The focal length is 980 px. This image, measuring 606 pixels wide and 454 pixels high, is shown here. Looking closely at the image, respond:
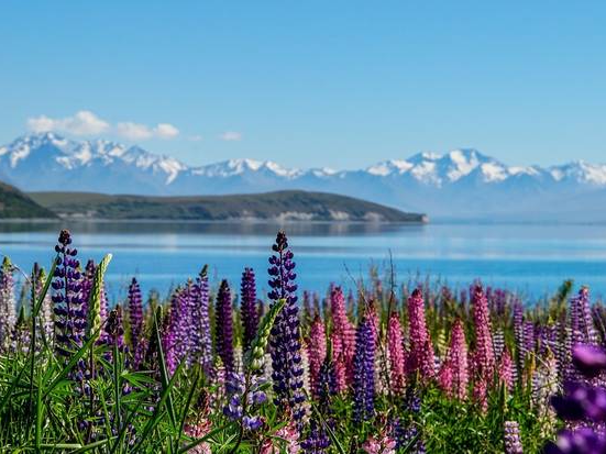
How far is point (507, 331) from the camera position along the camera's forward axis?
18330 millimetres

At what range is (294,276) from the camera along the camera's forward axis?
236 inches

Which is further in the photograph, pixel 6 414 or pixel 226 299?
pixel 226 299

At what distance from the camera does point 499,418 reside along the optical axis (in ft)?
30.6

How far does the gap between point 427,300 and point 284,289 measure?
1601 centimetres

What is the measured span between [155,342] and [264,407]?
7.82ft

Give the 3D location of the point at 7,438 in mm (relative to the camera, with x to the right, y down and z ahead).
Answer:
(-1768, 1263, 5906)

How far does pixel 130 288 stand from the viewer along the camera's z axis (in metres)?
11.4

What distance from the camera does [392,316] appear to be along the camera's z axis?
34.0 feet

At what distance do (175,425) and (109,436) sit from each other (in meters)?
0.33

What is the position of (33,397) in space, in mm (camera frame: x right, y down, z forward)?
(-1630, 1032, 5973)

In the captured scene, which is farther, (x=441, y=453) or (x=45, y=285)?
(x=441, y=453)

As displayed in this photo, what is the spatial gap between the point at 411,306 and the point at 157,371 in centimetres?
461

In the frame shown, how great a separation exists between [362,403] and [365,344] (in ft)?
1.75

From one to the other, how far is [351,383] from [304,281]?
61.5 metres

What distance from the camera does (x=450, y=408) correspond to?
1095 cm

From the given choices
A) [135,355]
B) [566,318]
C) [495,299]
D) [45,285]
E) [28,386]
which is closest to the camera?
[45,285]

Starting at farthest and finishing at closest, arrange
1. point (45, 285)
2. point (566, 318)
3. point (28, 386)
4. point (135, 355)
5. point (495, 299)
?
1. point (495, 299)
2. point (566, 318)
3. point (135, 355)
4. point (28, 386)
5. point (45, 285)

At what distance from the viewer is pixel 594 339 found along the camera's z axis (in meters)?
9.77

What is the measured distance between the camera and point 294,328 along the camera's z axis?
6156mm

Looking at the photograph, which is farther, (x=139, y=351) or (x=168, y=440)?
(x=139, y=351)

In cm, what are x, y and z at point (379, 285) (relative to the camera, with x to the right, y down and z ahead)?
(174, 132, 2217)

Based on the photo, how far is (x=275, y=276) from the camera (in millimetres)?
6217
